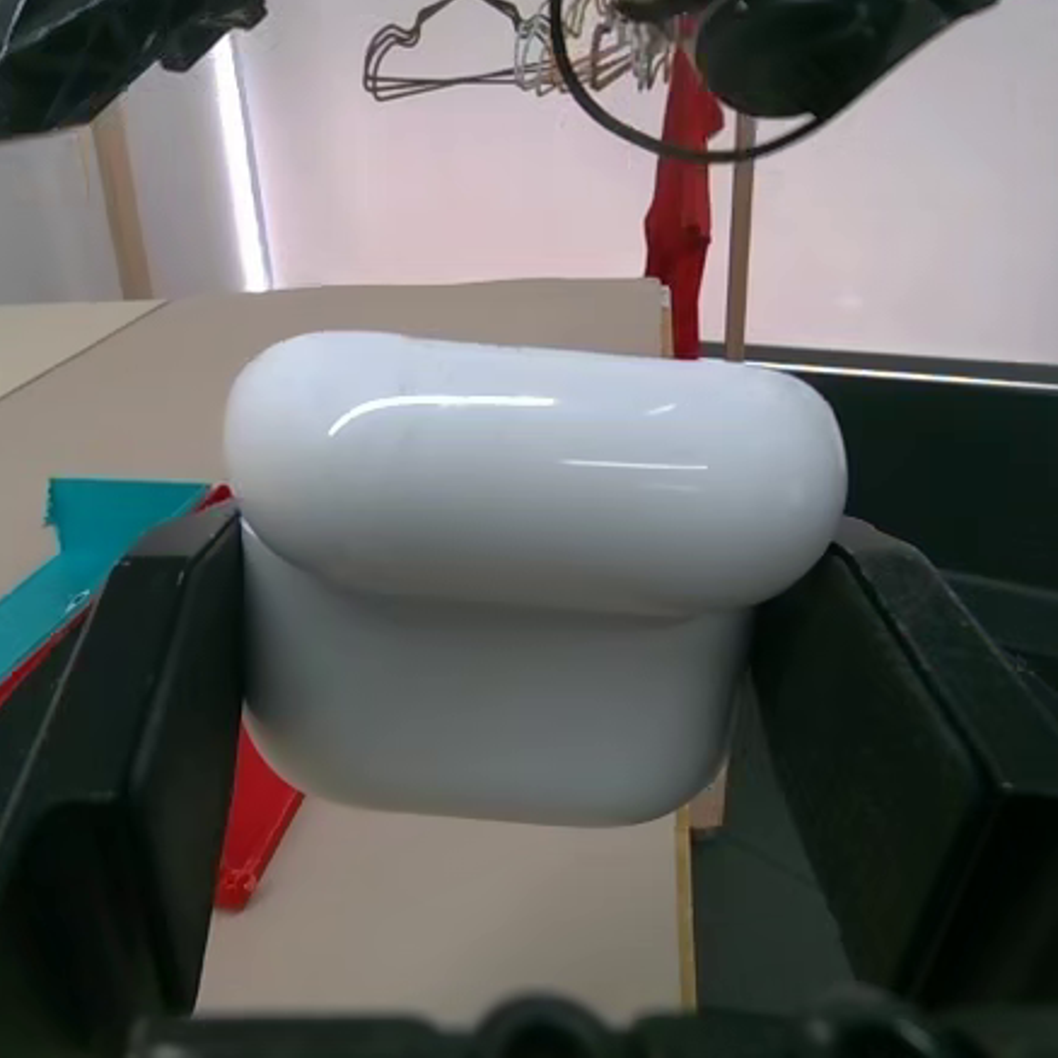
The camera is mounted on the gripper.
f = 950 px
Can the hand, opened 3.4cm, get around the case?
A: No
B: Yes
A
what depth is the case at
A: 31.6cm
B: 3.7cm
C: 7.6cm
D: 15.5cm
C
